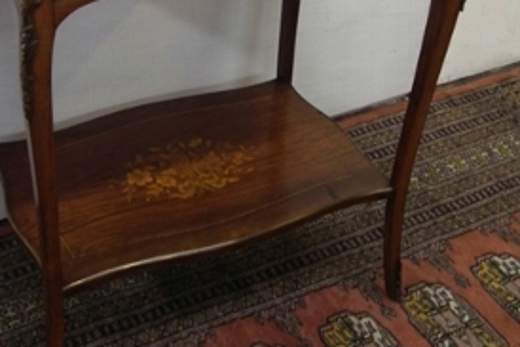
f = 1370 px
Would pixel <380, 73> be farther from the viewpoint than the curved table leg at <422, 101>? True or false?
True

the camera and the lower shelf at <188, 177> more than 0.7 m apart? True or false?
True

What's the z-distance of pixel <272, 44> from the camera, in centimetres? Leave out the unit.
195.2

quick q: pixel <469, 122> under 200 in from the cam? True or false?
True

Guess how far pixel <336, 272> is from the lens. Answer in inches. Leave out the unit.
71.4

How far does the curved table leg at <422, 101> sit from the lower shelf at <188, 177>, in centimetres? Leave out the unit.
30.2

